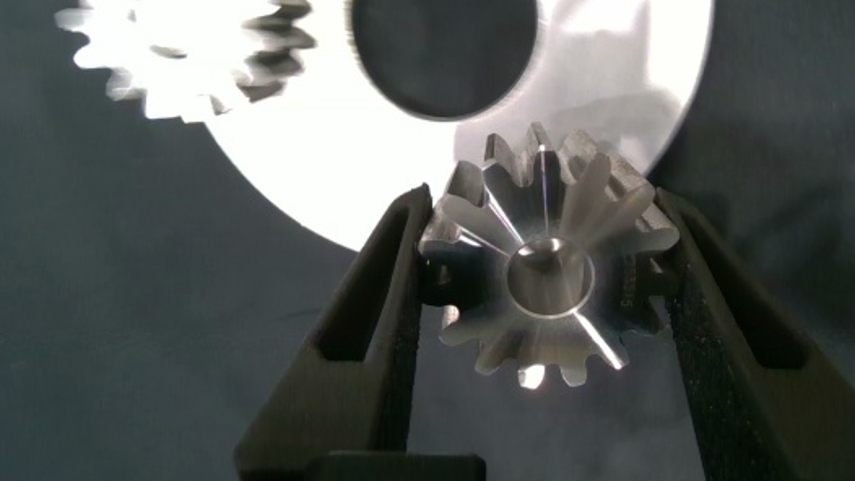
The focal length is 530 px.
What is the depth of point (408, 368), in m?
0.091
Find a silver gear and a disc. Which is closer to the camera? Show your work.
Silver gear: pixel (548, 225), depth: about 10.0 cm
Disc: pixel (324, 143), depth: about 15.6 cm
Compare the depths: 10.0 < 15.6
Closer to the camera: silver gear
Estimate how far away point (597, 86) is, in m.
0.150
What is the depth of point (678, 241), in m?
0.104
